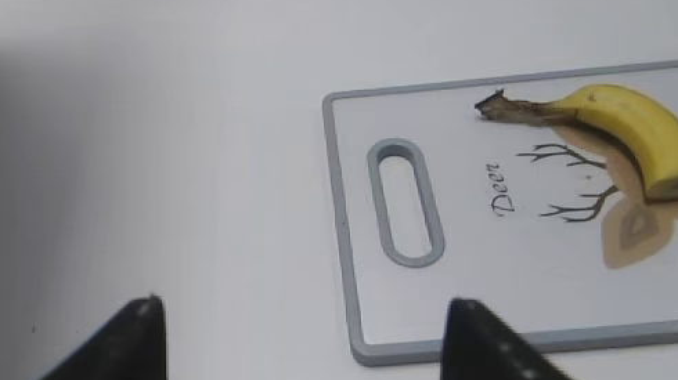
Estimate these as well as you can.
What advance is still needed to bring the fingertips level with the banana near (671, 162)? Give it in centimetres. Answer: around 30.4 cm
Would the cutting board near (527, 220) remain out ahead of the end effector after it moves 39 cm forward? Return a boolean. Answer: false
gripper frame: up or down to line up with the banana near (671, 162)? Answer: down
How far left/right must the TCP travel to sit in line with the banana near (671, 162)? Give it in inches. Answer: right: 9.3 in
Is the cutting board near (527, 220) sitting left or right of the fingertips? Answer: right
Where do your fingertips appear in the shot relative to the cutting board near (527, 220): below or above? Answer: below
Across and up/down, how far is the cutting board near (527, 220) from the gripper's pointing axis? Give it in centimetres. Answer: right: 15.0 cm, then down: 11.4 cm
